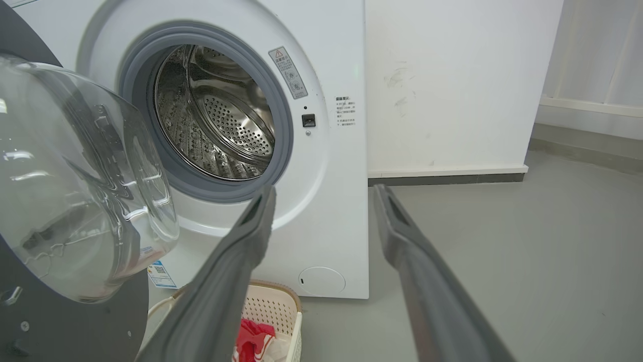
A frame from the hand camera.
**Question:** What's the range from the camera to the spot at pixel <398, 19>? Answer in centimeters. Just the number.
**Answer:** 83.2

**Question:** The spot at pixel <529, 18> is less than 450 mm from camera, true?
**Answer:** no

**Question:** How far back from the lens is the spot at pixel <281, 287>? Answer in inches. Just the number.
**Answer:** 21.0

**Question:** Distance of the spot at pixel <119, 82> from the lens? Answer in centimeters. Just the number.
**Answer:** 44.5

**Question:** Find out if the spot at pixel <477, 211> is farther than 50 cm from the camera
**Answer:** yes

